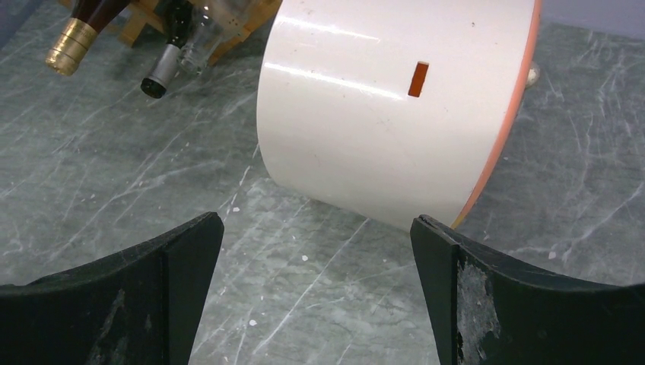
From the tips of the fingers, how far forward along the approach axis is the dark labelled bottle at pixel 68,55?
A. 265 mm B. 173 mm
A
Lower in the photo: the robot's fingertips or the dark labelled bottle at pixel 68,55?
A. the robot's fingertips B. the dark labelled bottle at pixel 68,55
A
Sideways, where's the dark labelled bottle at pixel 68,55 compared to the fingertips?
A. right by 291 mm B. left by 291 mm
B
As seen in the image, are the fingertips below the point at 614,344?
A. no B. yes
A
